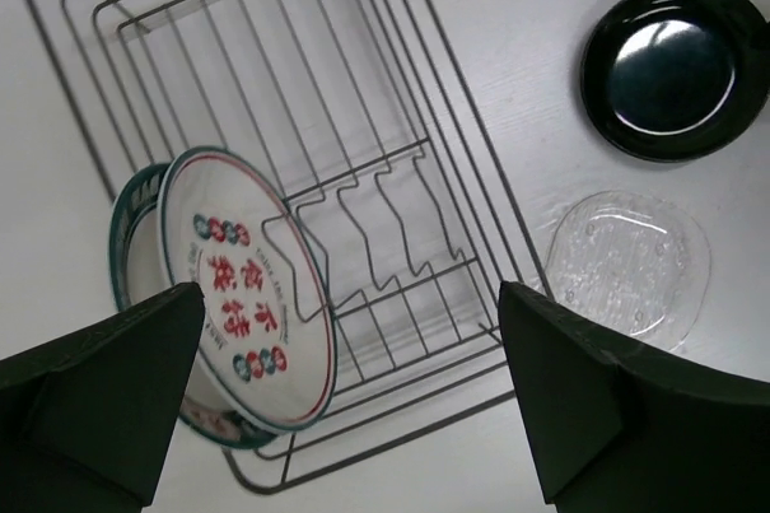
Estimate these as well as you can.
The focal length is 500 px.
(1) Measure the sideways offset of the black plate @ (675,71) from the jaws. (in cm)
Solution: 27.4 centimetres to the right
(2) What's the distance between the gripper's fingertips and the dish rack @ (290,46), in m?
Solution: 0.346 metres
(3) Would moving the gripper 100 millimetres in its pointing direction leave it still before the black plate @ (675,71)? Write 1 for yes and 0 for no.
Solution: 1
